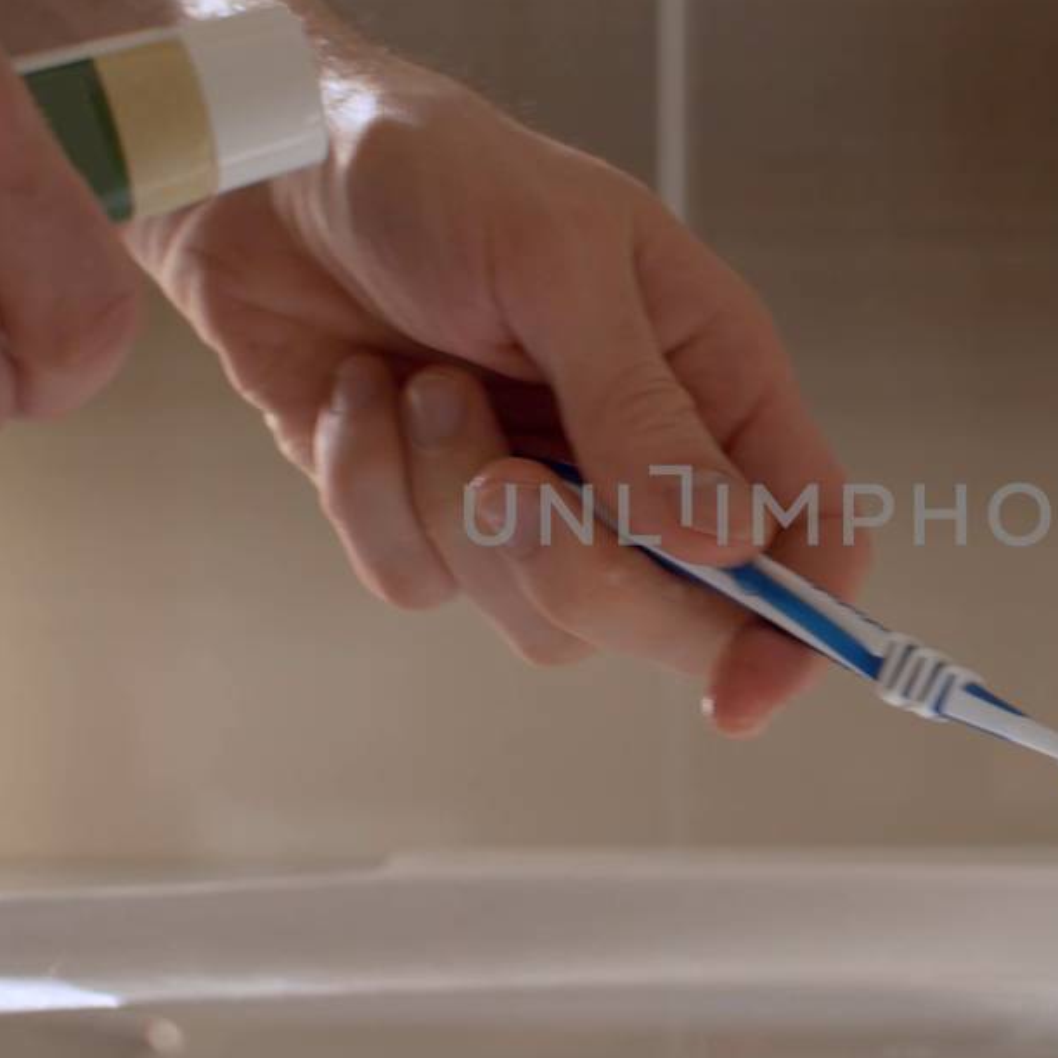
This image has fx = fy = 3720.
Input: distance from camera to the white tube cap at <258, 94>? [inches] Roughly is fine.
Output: I'd say 23in.
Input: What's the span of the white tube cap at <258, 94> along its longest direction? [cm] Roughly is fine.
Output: Estimated 3cm.
